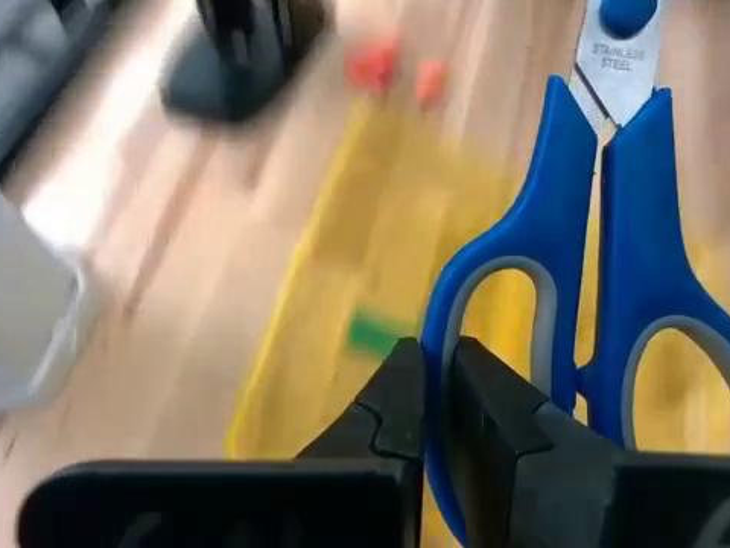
Measured from the camera, point 561,95 is 9.8 cm away.
Looking through the camera, the case at 361,229 is about 33.2 cm away.
The range from the camera to point 566,186 is 9.9 cm.
Measured from the camera, the blades at 618,61 are 9.8 cm away.
Comparing point 546,264 with point 222,398, the object at greater depth is point 222,398.
Judging by eye, point 418,250 is 32.2 cm from the camera.
The distance between the lens and point 362,280 is 31.6 cm.
Point 373,87 has a depth from the camera of 38.8 cm.
